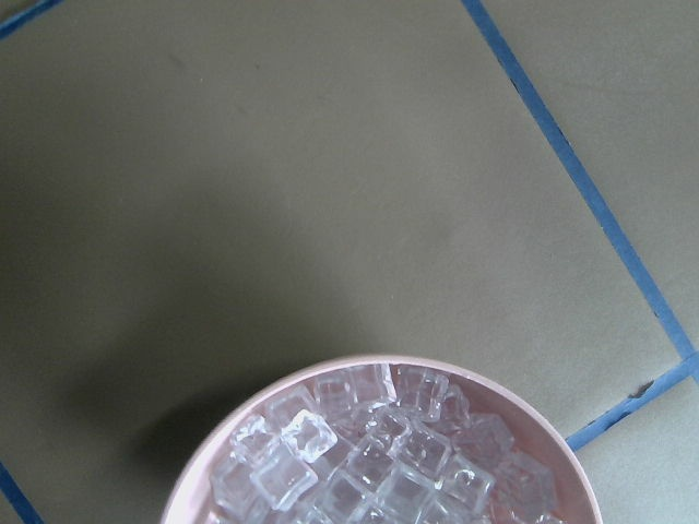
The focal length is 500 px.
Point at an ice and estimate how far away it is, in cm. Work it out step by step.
Pixel: (282, 477)
Opposite edges: (263, 497), (299, 461)
Size in pixels = √((299 − 263)² + (497 − 461)²) = 51 px
Real size ≈ 2.6 cm
Distance from the camera = focal length × real size / size in pixels = 500 × 2.6 / 51 = 25.5 cm
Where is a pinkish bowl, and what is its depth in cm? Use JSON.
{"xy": [537, 437], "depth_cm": 24.3}
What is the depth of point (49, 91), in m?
0.305
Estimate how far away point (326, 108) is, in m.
0.312
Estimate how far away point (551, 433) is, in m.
0.221
